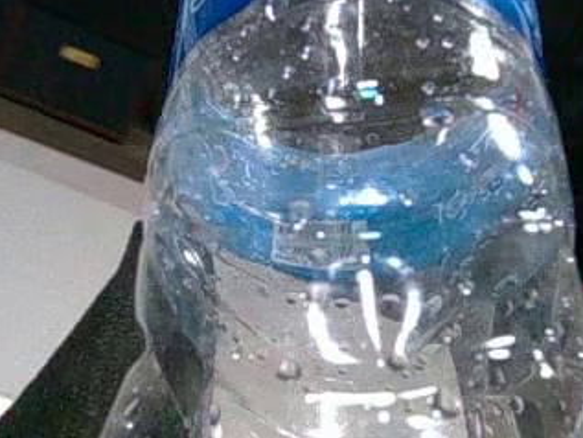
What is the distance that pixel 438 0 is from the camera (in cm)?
7.3

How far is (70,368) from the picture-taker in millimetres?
69

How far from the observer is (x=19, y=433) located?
0.214 ft

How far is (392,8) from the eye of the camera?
72mm

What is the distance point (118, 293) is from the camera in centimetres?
7.6
